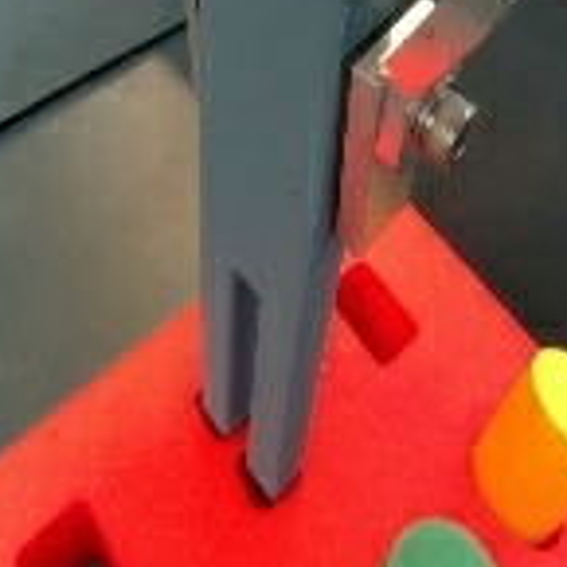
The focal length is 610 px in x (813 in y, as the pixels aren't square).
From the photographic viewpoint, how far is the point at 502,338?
0.861ft

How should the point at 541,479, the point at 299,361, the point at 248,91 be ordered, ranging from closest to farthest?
1. the point at 248,91
2. the point at 299,361
3. the point at 541,479

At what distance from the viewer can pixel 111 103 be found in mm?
362

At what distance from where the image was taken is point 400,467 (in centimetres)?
23.0

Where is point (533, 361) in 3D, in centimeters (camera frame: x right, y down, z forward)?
(8.0, 1.9, 19.8)

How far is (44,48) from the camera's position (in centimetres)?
34.9

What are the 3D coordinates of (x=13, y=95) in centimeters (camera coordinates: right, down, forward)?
(-15.4, -8.1, 34.1)

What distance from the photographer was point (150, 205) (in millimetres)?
332

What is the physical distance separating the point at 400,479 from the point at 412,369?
3.6 centimetres

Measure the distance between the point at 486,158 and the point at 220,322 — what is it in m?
0.17

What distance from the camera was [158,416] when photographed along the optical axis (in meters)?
0.23

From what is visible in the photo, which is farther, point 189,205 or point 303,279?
point 189,205

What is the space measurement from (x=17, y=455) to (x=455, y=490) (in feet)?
0.52

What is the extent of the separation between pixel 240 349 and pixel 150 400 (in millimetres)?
50

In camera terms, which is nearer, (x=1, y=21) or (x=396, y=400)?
(x=396, y=400)

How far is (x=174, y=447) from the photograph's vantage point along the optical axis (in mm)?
221

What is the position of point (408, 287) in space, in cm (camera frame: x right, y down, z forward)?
(5.4, 0.1, 26.8)

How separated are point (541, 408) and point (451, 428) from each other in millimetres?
52

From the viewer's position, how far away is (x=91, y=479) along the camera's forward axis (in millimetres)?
211

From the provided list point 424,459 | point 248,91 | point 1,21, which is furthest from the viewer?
point 1,21

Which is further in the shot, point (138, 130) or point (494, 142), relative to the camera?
point (138, 130)

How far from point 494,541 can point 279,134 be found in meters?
0.15

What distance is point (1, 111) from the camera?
13.27 inches
